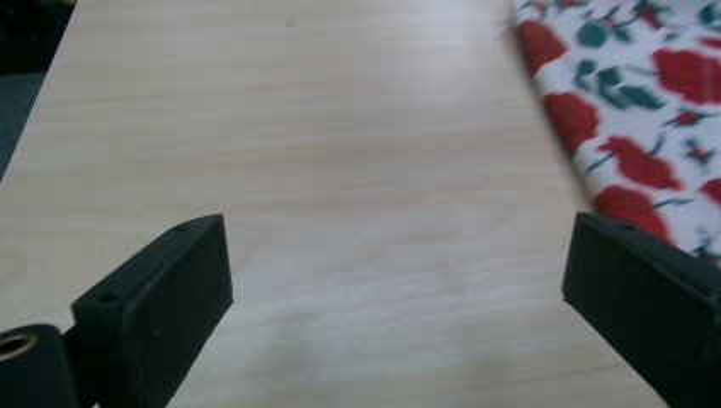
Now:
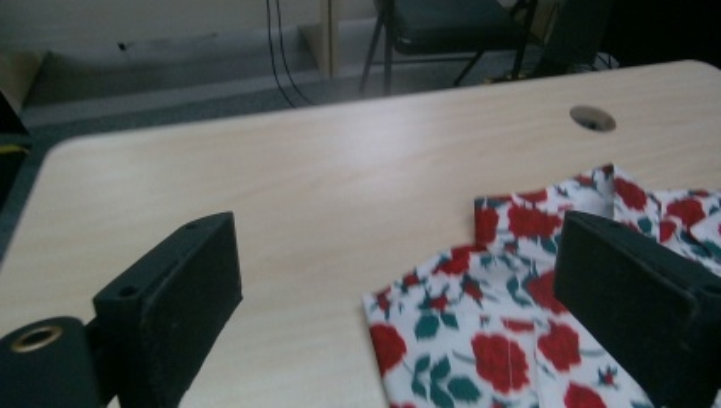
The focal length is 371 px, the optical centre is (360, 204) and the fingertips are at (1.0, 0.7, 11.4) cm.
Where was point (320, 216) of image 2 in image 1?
out of view
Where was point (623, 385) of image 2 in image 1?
out of view
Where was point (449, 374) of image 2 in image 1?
[622, 82]
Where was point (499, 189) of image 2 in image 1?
out of view
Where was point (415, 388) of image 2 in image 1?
[577, 83]
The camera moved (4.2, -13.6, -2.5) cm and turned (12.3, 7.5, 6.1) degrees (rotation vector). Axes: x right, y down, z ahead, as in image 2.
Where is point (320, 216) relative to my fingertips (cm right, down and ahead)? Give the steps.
In image 1: out of view, so can't triangulate
Depth ≈ 30.6 cm
Right of the camera = (x − centre x) × depth / focal length = (320 − 360) × 30.6 / 371 = -3.3 cm
Down from the camera = (y − centre y) × depth / focal length = (216 − 204) × 30.6 / 371 = 1.0 cm
From the fingertips = (right, down, depth) − fingertips = (-3.3, 1.0, 30.6) − (1.0, 0.7, 11.4) = (-4.3, 0.3, 19.2) cm
If I closed now, would that point be between the fingertips? no
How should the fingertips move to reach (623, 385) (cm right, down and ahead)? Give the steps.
In image 1: out of view, so can't triangulate
Depth ≈ 22.6 cm
Right of the camera ≈ 16.2 cm
Down from the camera ≈ 11.2 cm
From the fingertips = (right, down, depth) − fingertips = (16.2, 11.2, 22.6) − (1.0, 0.7, 11.4) = (15.2, 10.5, 11.2) cm
If I closed now, would that point be between the fingertips? no
